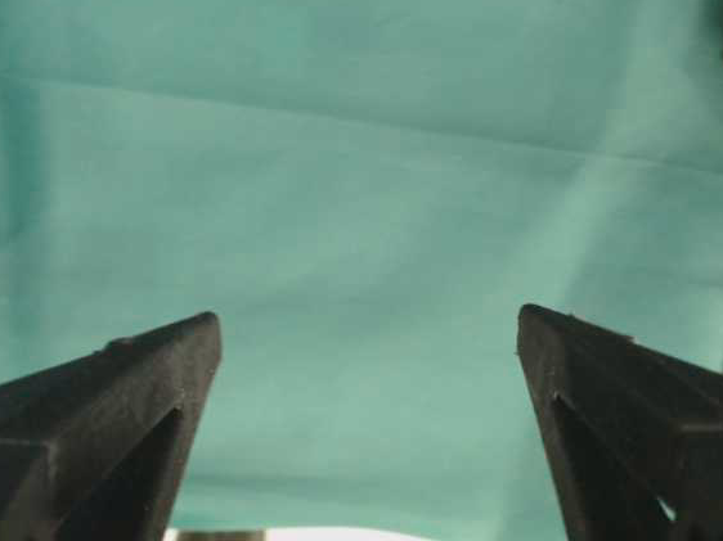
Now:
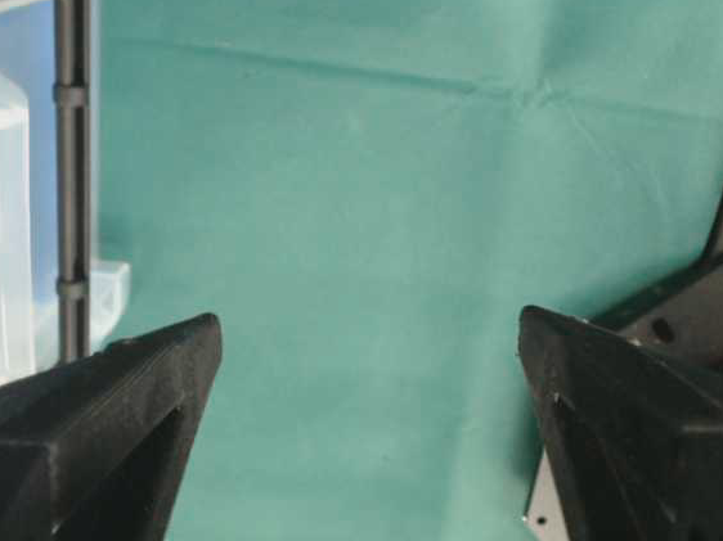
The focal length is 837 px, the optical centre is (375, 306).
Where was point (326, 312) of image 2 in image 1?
out of view
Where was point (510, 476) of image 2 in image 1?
[695, 25]
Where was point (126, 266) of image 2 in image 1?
out of view
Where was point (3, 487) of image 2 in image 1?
on the gripper
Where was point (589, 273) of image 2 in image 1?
out of view
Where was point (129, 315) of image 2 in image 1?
out of view
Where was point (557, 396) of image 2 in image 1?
on the gripper
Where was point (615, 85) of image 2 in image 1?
out of view
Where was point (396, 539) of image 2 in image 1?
[552, 116]
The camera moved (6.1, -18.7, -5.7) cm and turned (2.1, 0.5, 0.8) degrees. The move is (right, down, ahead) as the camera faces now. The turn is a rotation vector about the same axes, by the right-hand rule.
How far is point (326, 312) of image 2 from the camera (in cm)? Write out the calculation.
Match in image 1: out of view, so can't triangulate
Depth ≈ 37.3 cm
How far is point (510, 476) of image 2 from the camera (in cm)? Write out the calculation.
Match in image 1: (695, 25)
Lens distortion: small
With the camera's turn undone = (695, 25) rotated by (-2.1, -0.5, -0.8) degrees = (679, 55)
Parallax in y = 55 - 476 = -421 px
Pixels from centre = 55 - 306 = -251 px
Depth = (focal length · move down - pixels from centre · move ahead) / parallax = (837 · (-18.7) - (-251) · (-5.7)) / (-421) = (-15651.9 - 1430.7) / (-421) = -17082.6 / (-421) = 40.6 cm
